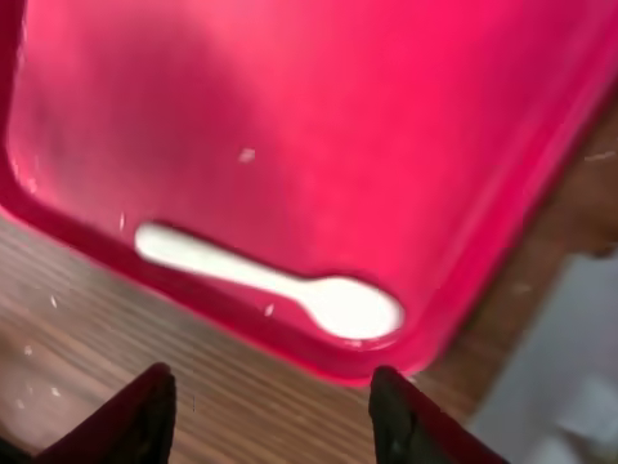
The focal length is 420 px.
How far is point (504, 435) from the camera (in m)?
0.210
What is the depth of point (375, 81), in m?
0.202
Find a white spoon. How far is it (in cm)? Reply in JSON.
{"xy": [276, 286], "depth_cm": 23.7}
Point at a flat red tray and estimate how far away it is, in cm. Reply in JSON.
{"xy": [249, 116], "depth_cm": 22.1}
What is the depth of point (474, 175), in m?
0.201
